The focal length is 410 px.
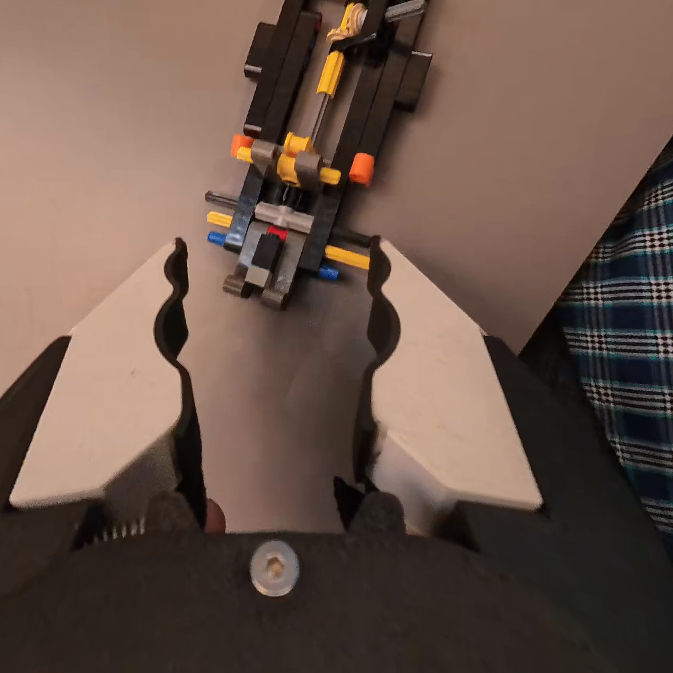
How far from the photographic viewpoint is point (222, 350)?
171 mm

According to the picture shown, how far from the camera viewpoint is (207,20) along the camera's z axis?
15.6 cm

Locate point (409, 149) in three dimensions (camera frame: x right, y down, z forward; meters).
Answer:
(0.028, -0.077, 0.163)

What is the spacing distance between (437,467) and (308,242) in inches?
4.19

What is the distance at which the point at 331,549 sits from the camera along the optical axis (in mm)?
55

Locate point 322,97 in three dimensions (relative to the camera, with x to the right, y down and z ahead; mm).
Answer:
(-6, -96, 153)

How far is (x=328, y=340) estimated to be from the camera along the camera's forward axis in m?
0.170

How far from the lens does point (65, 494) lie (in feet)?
0.193

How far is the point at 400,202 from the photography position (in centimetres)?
16.5

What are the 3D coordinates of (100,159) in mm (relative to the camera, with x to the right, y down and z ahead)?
(-107, -80, 162)

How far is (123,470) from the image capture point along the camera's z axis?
0.062 m

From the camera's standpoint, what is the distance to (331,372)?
172 mm

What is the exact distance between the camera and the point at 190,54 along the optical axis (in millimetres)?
158

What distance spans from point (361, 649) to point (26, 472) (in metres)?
0.053
